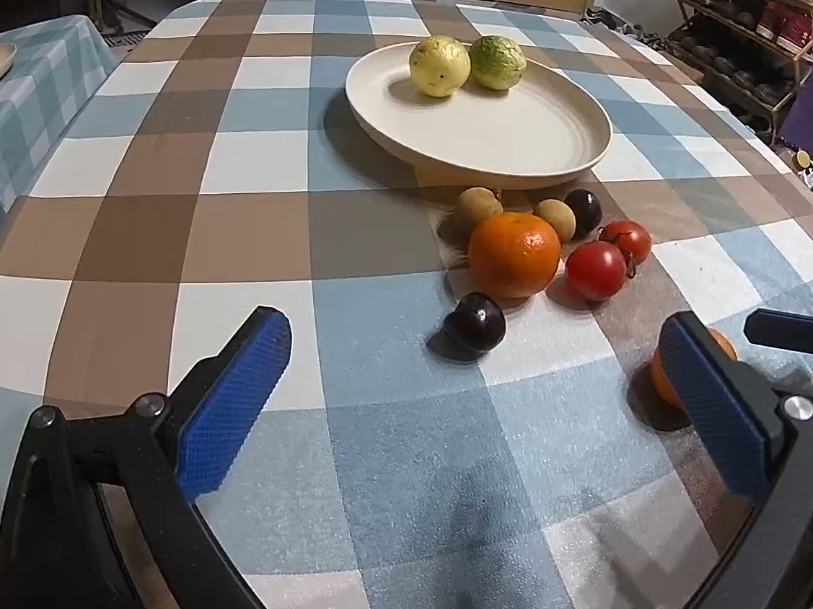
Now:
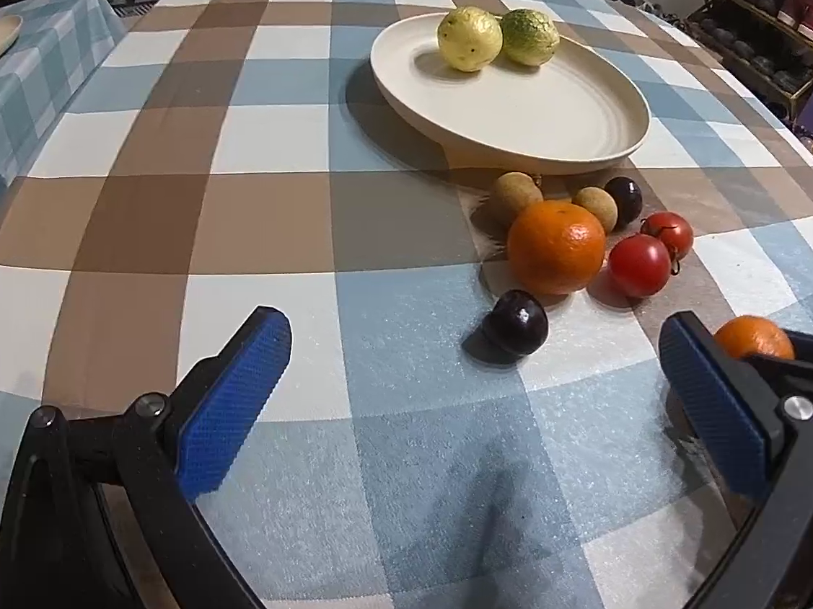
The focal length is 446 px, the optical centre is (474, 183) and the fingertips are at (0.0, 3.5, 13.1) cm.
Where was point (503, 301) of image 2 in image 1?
[463, 303]
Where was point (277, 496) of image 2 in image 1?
[257, 478]
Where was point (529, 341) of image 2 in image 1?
[488, 339]
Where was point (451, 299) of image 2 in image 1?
[418, 303]
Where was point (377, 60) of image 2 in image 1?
[352, 89]
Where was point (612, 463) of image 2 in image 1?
[570, 454]
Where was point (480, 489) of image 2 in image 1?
[443, 474]
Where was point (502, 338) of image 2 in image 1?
[463, 337]
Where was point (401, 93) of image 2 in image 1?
[374, 118]
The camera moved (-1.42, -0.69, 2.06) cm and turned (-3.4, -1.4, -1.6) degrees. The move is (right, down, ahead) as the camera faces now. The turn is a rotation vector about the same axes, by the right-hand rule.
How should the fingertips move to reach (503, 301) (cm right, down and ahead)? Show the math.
Match in image 1: (463, 303)
Lens distortion: small
Without the rotation = (463, 303) rotated by (3.4, 1.4, 1.6) degrees = (471, 275)
Parallax in x = 471 - 503 = -32 px
Pixels from centre = 471 - 474 = -3 px
Depth = (focal length * move right - pixels from centre * move ahead) / parallax = (446 * (-1.42) - (-3) * 2.06) / (-32) = (-633.32 - (-6.18)) / (-32) = -627.14 / (-32) = 19.6 cm
Right of the camera ≈ 1.3 cm
Down from the camera ≈ 5.4 cm
Offset = (right, down, depth) - fingertips = (1.3, 5.4, 19.6) - (0.0, 3.5, 13.1) = (1.3, 1.9, 6.5) cm
Between the fingers? no
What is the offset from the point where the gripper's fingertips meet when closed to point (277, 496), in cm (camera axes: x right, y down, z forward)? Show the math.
Match in image 1: (257, 478)
Lens distortion: too large to triangulate
Depth ≈ 11.9 cm
Right of the camera ≈ -7.1 cm
Down from the camera ≈ 11.3 cm
Offset = (right, down, depth) - fingertips = (-7.1, 11.3, 11.9) - (0.0, 3.5, 13.1) = (-7.1, 7.8, -1.2) cm
Between the fingers? no
